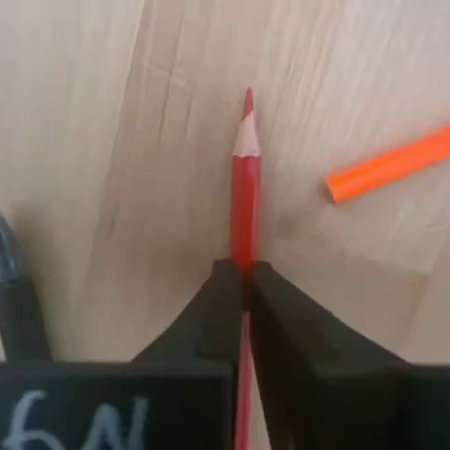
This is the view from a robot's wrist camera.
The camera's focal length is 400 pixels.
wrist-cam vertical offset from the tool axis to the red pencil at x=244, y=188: up: 29 mm
